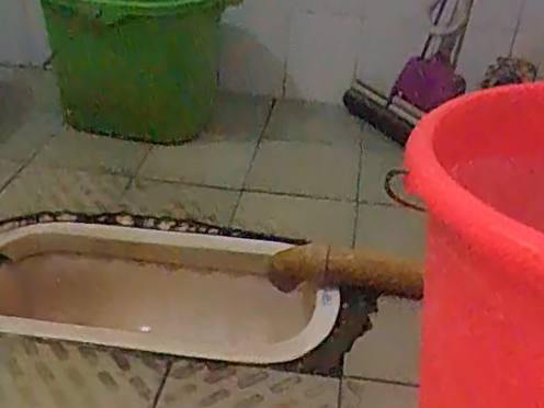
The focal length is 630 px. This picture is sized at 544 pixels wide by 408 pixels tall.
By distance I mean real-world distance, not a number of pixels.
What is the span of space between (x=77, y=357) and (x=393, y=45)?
2.376 feet

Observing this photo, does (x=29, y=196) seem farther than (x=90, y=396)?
Yes

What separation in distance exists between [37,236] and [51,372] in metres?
0.350

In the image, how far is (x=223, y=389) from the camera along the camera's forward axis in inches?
28.43

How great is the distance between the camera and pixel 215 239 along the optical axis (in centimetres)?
100.9

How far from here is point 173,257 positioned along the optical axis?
1024mm

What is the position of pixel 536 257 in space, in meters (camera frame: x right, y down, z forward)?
(0.263, 0.053, 0.643)

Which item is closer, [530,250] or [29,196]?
[530,250]

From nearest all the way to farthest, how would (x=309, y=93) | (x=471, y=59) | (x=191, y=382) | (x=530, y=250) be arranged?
(x=530, y=250) < (x=191, y=382) < (x=309, y=93) < (x=471, y=59)

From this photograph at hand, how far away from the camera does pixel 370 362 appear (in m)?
0.780

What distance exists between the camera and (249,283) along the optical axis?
101.5 cm

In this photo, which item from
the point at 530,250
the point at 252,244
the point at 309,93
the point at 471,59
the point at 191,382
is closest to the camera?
the point at 530,250

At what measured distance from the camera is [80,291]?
1.069 m

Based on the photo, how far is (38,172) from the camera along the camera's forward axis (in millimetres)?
1055

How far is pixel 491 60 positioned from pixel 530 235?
0.757 meters

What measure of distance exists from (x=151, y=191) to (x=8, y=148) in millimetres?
244

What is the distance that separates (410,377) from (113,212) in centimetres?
58.4

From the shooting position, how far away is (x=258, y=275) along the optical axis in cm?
99.9

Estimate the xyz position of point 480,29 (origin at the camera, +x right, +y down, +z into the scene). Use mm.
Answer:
(397, -333, 1227)

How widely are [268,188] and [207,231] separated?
0.125 metres

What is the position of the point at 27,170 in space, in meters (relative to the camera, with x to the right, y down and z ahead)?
(-0.402, -0.055, 1.024)

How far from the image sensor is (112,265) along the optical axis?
104.2cm

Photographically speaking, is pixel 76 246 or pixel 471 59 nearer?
pixel 76 246
